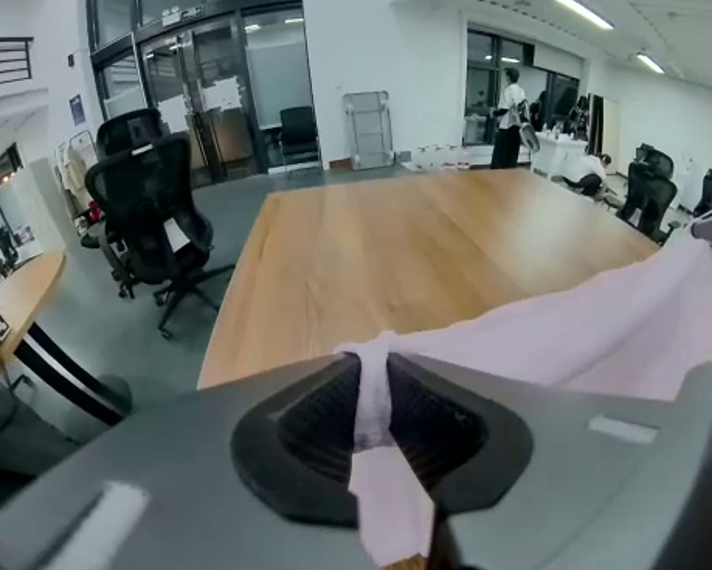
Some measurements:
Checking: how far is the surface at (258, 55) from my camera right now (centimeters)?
221.5 cm
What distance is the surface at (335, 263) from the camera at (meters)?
0.418 m
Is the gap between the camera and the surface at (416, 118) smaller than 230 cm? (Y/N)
N
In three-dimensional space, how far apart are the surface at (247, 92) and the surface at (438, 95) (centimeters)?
288.6 cm
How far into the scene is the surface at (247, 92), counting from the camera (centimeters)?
250.9 cm
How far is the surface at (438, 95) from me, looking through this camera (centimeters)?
269.3 cm
